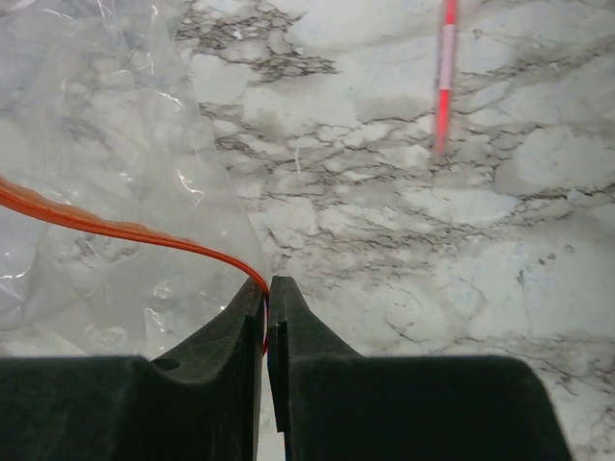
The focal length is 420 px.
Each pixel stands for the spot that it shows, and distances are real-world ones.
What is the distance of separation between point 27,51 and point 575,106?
0.464m

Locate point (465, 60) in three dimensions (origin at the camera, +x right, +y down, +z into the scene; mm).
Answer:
(115, -123, 307)

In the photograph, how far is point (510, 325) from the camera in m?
0.288

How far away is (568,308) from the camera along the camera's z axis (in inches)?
11.12

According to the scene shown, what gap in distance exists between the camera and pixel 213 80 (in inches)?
13.46

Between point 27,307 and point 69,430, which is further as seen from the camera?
point 27,307

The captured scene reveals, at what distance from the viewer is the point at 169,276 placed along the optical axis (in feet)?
1.102

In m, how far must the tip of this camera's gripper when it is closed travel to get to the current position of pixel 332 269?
0.167

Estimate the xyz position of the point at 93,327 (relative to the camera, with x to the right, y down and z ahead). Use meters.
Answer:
(-0.184, 0.084, 0.347)

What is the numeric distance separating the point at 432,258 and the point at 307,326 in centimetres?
22.3

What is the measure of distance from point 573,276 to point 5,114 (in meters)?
0.493

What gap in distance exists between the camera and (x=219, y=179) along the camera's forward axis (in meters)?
0.334

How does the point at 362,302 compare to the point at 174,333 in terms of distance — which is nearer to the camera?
the point at 362,302

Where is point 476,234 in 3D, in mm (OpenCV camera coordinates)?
(118, 3, 296)

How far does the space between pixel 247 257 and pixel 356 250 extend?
8.5 cm

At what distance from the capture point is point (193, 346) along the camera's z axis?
3.30 inches

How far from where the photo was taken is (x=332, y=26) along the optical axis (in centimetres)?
32.7

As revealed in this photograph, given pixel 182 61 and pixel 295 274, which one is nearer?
pixel 295 274

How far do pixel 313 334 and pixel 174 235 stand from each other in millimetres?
271

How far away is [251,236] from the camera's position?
1.069 ft

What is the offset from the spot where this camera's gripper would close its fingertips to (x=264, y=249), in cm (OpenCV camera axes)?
(-2.0, -0.5, 17.5)

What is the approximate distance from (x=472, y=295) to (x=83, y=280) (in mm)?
314

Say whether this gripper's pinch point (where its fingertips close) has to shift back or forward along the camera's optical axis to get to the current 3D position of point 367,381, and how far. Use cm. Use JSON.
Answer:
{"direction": "back", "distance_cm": 11.6}

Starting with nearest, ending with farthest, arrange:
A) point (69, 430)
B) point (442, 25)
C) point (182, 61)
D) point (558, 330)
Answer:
point (69, 430) < point (558, 330) < point (442, 25) < point (182, 61)

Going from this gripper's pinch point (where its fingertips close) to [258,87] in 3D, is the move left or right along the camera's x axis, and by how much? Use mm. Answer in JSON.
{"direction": "left", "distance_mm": 26}

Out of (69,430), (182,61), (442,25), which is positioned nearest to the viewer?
(69,430)

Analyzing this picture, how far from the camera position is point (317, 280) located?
0.314m
